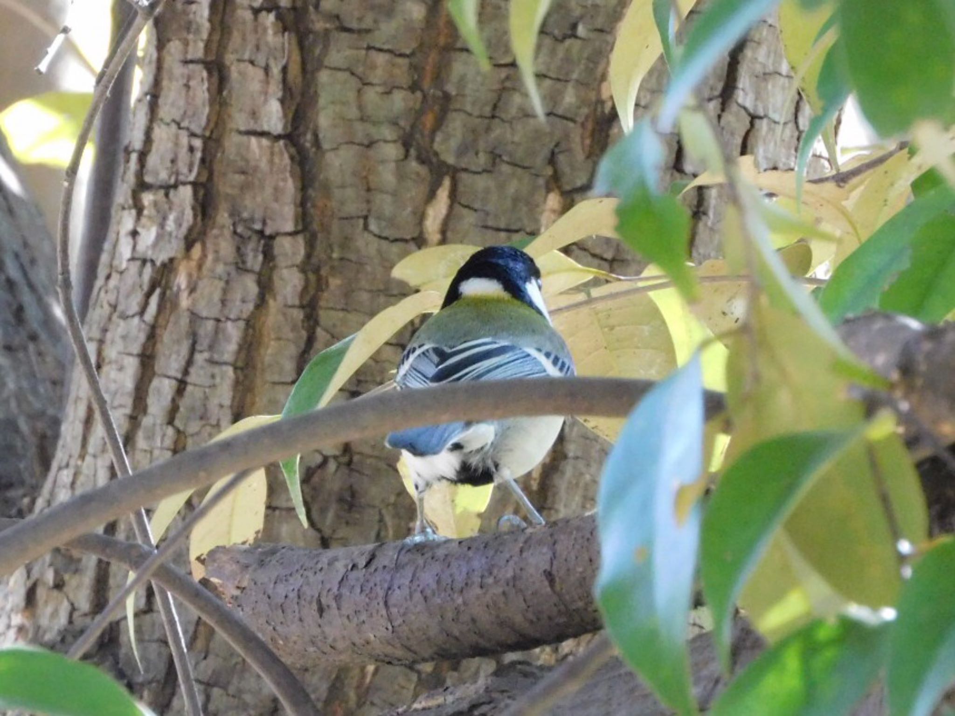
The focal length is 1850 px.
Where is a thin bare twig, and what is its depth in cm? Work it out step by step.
Location: (153, 565)
Edges: (69, 655), (245, 470)
Span in pixels = √((245 − 69)² + (655 − 470)²) = 255 px
Actual span ≈ 8.2 cm
Distance = focal length × actual span / span in pixels = 1850 × 8.2 / 255 = 59.5 cm
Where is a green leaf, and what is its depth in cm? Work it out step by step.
Location: (757, 514)
Edges: (717, 649), (803, 433)
Span in pixels = √((803 − 717)² + (649 − 433)²) = 232 px
Actual span ≈ 5.4 cm
Distance = focal length × actual span / span in pixels = 1850 × 5.4 / 232 = 43.1 cm
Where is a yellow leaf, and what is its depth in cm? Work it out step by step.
Location: (836, 498)
Edges: (764, 301), (844, 604)
Span in pixels = √((844 − 764)² + (604 − 301)²) = 313 px
Actual span ≈ 7.7 cm
Distance = focal length × actual span / span in pixels = 1850 × 7.7 / 313 = 45.5 cm
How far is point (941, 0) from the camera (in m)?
0.42
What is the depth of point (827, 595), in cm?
45.5
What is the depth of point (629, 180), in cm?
42.1
